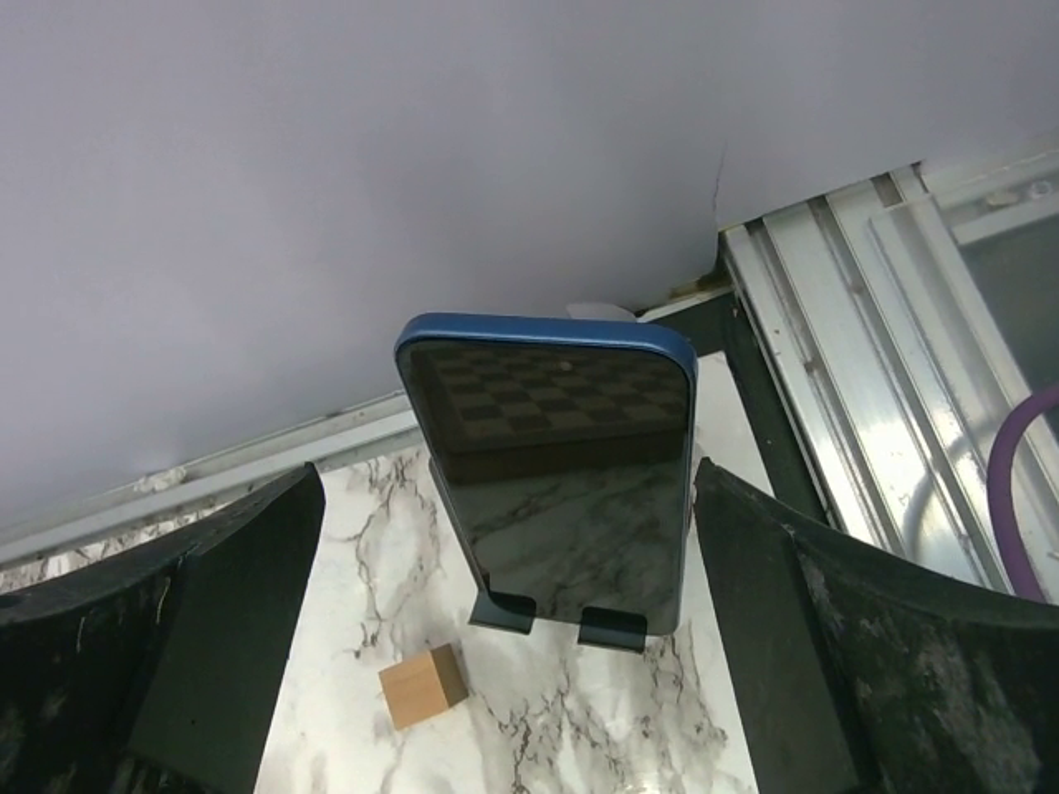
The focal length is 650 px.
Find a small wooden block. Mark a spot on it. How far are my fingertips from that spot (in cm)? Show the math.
Where the fingertips would meet: pixel (507, 486), depth: about 14.9 cm
Small wooden block: pixel (422, 688), depth: about 26.4 cm
Ahead = object depth - fingertip depth = 26.4 - 14.9 = 11.5 cm
Right of the fingertips: about -3.9 cm
Down from the fingertips: about 9.8 cm
Distance = sqrt(ahead^2 + right^2 + down^2) = sqrt(11.5^2 + (-3.9)^2 + 9.8^2) = 15.6 cm
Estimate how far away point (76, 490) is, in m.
0.365
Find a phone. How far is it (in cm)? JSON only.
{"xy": [561, 414], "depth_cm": 15.4}
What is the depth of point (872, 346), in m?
0.280
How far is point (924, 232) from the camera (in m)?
0.285
